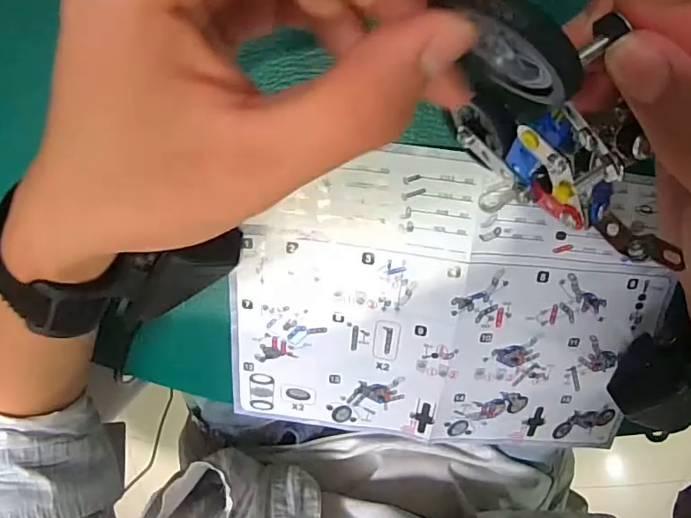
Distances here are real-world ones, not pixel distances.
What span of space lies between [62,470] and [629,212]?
30.6 cm

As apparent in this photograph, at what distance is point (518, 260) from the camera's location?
249 millimetres

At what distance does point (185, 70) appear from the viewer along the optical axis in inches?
4.05

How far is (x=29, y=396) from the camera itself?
250mm

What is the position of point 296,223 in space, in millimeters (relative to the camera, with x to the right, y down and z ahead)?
(-23, -17, 256)

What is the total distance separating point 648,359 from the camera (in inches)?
7.89

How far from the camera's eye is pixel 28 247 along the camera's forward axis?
15.5cm

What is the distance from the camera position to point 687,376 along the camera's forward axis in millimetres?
195

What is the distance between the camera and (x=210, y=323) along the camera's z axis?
0.961ft

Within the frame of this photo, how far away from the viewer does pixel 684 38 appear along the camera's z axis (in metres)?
0.097

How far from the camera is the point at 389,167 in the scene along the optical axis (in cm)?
23.8

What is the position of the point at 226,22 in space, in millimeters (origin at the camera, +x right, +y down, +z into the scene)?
(-32, -63, 133)

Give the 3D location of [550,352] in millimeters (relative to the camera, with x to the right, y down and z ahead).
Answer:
(108, 50, 270)
